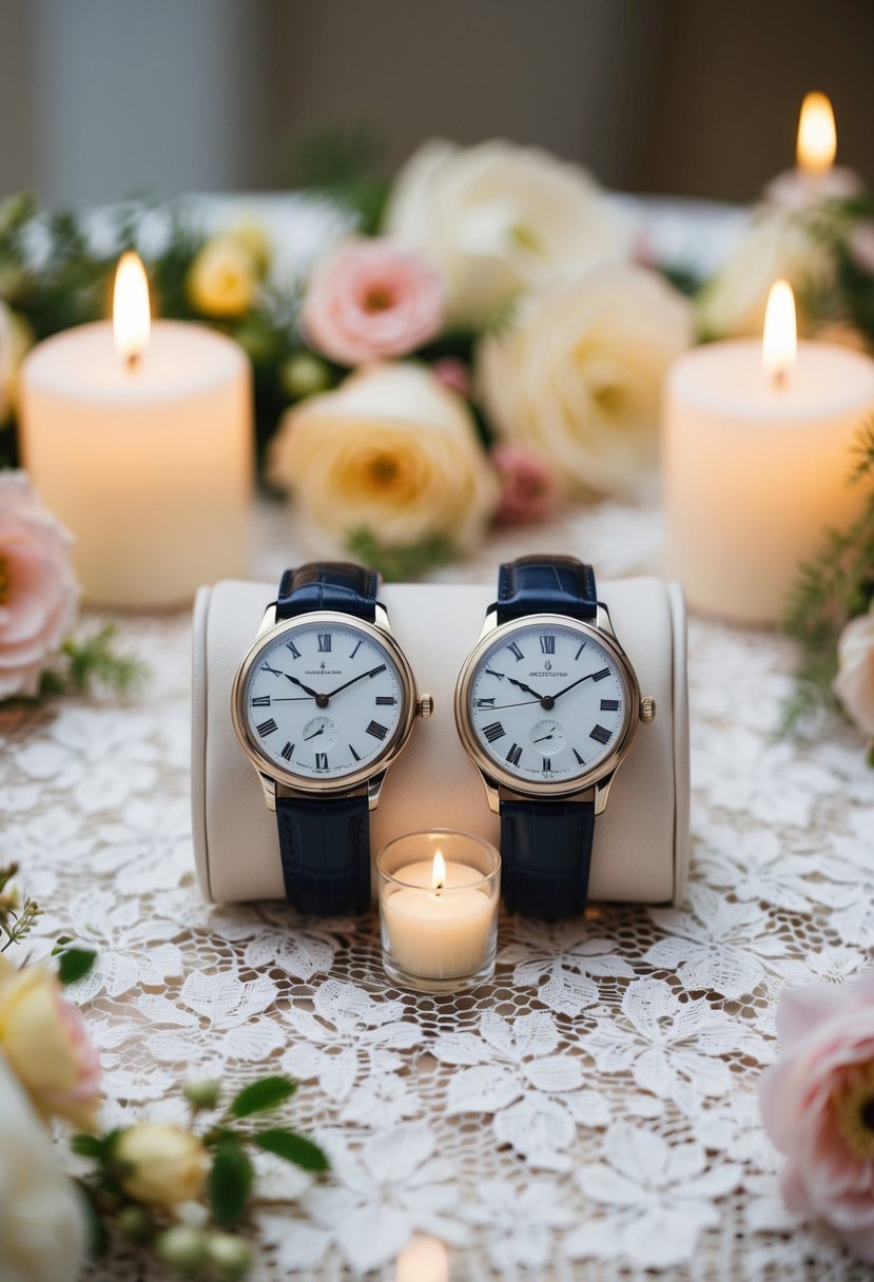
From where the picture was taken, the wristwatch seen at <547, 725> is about 46 centimeters away.
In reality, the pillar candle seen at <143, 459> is 8 centimeters wide.
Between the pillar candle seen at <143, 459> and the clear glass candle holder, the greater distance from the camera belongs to the pillar candle.
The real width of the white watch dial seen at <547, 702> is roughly 3 centimeters.
